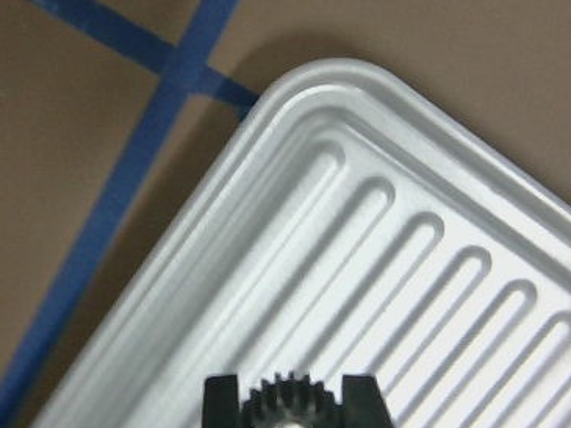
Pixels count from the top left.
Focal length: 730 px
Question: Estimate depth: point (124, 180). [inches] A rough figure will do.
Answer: Roughly 9 inches from the viewpoint.

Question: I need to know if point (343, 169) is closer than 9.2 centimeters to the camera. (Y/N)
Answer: N

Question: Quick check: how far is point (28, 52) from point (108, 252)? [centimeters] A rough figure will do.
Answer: approx 7 centimeters

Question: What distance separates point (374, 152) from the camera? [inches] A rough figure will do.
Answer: Looks like 9 inches.

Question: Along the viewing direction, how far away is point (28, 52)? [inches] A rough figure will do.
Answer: It's roughly 8 inches from the lens.

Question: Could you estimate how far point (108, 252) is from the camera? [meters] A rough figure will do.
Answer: The camera is 0.23 meters from point (108, 252).

